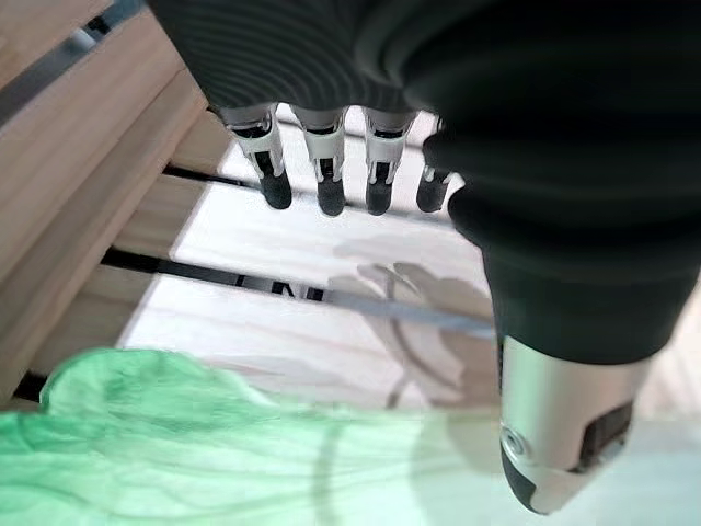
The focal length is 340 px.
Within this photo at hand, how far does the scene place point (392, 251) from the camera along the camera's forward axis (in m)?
0.220

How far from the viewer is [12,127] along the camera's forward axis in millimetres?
158

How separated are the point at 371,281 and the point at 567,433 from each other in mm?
137

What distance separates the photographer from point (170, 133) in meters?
0.246

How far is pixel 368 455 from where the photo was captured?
0.515ft

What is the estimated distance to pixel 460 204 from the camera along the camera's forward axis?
0.069m

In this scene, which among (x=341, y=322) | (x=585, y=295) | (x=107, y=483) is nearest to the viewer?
(x=585, y=295)

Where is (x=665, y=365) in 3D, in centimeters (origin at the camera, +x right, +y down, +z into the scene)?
(16.0, 4.3, 18.0)

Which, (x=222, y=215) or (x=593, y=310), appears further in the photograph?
(x=222, y=215)

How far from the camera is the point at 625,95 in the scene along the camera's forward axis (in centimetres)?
4.4

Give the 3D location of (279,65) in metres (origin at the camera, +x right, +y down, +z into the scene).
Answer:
(-0.016, -0.044, 0.069)

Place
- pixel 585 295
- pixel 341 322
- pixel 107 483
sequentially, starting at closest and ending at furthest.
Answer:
pixel 585 295 < pixel 107 483 < pixel 341 322

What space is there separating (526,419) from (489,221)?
52 millimetres

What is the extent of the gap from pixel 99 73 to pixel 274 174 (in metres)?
0.144

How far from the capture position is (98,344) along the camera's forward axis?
0.566 feet

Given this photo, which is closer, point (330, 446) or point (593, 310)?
point (593, 310)

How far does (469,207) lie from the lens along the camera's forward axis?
0.067 m

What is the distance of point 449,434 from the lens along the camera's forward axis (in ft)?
0.541

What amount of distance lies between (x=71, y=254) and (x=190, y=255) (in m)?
0.059

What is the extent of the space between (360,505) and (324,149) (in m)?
0.154

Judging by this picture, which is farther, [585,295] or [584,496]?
[584,496]

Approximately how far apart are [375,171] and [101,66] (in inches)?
6.94

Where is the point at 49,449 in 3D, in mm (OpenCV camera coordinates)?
(-128, 68, 140)
